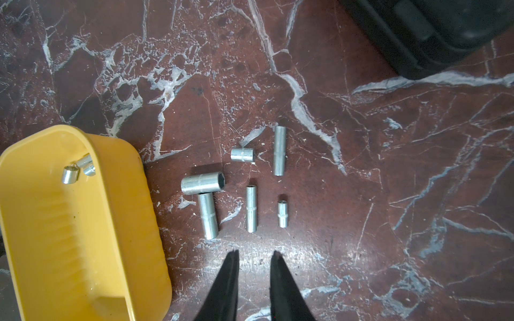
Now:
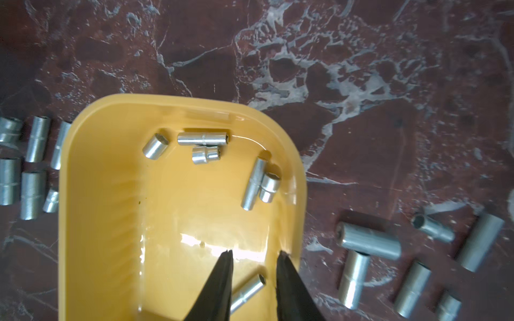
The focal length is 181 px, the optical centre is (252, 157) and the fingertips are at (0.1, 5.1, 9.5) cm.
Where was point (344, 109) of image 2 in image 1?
[165, 98]
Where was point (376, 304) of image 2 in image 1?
[239, 232]
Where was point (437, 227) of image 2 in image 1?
[240, 152]
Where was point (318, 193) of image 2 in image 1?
[172, 163]
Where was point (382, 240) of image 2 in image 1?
[206, 177]
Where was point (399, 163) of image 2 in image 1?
[211, 118]
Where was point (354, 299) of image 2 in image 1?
[211, 232]
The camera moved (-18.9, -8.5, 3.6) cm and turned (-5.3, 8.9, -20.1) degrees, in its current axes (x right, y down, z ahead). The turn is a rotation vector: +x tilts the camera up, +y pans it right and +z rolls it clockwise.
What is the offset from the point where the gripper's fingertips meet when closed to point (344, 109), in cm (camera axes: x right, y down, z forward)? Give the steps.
Same point in image 1: (165, 98)
Lens distortion: small
Without the rotation = (165, 98) rotated by (5.3, -8.9, 20.1) degrees = (156, 38)
Parallax in x = 156 − 344 = -188 px
Pixels from centre = 156 − 252 = -96 px
Depth = (focal length × move right − pixels from centre × move ahead) ÷ parallax = (181 × (-18.9) − (-96) × 3.6) ÷ (-188) = (-3420.9 − (-345.6)) ÷ (-188) = -3075.3 ÷ (-188) = 16.4 cm
Right of the camera ≈ 8.4 cm
Down from the camera ≈ -4.1 cm
From the fingertips = (right, down, depth) − fingertips = (8.4, -4.1, 16.4) − (0.1, 5.1, 9.5) = (8.3, -9.2, 6.9) cm
Is that point where the fingertips would close? no
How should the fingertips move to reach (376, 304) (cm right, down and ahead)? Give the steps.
Same point in image 1: (239, 232)
Lens distortion: small
Without the rotation = (239, 232) rotated by (5.3, -8.9, 20.1) degrees = (189, 202)
Parallax in x = 189 − 376 = -187 px
Pixels from centre = 189 − 252 = -63 px
Depth = (focal length × move right − pixels from centre × move ahead) ÷ parallax = (181 × (-18.9) − (-63) × 3.6) ÷ (-187) = (-3420.9 − (-226.8)) ÷ (-187) = -3194.1 ÷ (-187) = 17.1 cm
Right of the camera ≈ 11.8 cm
Down from the camera ≈ 12.9 cm
From the fingertips = (right, down, depth) − fingertips = (11.8, 12.9, 17.1) − (0.1, 5.1, 9.5) = (11.7, 7.8, 7.6) cm
Is that point where the fingertips would close? no
